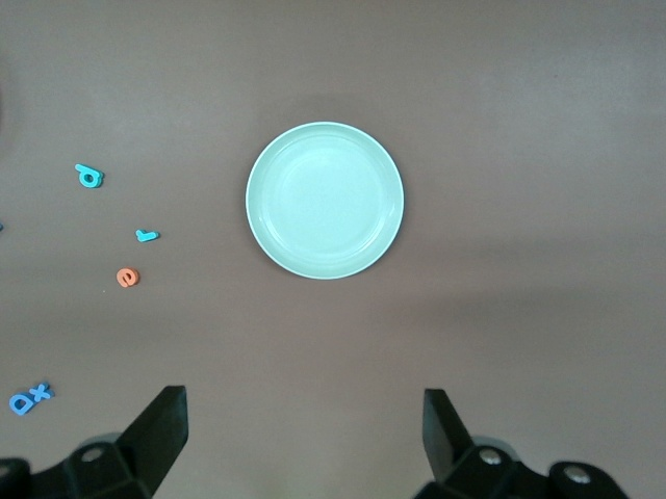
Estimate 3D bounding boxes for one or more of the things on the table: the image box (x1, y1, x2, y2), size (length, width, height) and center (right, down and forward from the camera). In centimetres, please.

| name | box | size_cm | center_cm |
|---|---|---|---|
| light turquoise plate | [246, 122, 404, 280] | [19.5, 19.4, 1.8] | [-1.0, -6.0, 52.2] |

